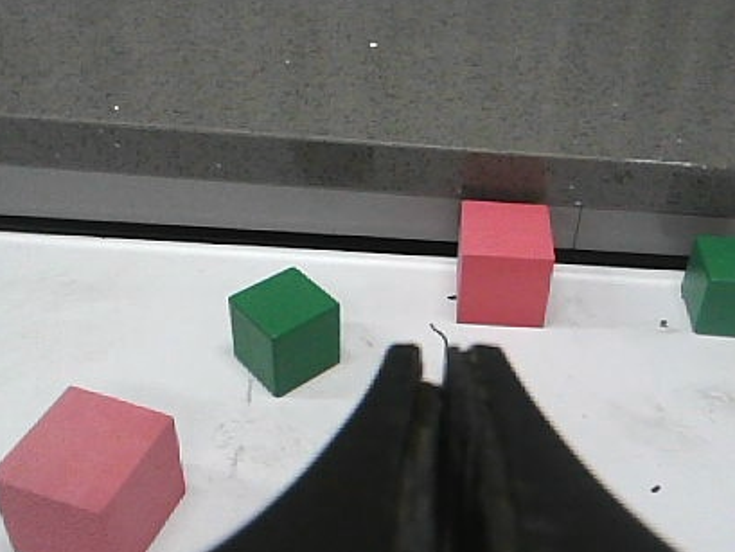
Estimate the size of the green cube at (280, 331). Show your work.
Physical size ≈ 7.0 cm
Edges: (238, 356), (334, 300)
Size in pixels = √((334 - 238)² + (356 - 300)²) = 111 px
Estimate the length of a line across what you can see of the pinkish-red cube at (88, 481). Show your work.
Physical size ≈ 7.9 cm
Edges: (23, 438), (160, 528)
Size in pixels = √((160 - 23)² + (528 - 438)²) = 164 px
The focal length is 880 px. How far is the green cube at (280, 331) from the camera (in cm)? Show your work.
Distance = focal length · physical size / size in pixels = 880 · 7.0 / 111 = 55.5 cm
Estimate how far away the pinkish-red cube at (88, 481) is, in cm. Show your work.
Distance = focal length · physical size / size in pixels = 880 · 7.9 / 164 = 42.4 cm
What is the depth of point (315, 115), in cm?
61.6
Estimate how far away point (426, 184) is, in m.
0.613
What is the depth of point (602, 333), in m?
0.594
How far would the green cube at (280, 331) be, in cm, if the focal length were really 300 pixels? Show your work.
Distance = focal length · physical size / size in pixels = 300 · 7.0 / 111 = 18.9 cm
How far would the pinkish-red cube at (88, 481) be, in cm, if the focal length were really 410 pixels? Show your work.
Distance = focal length · physical size / size in pixels = 410 · 7.9 / 164 = 19.8 cm
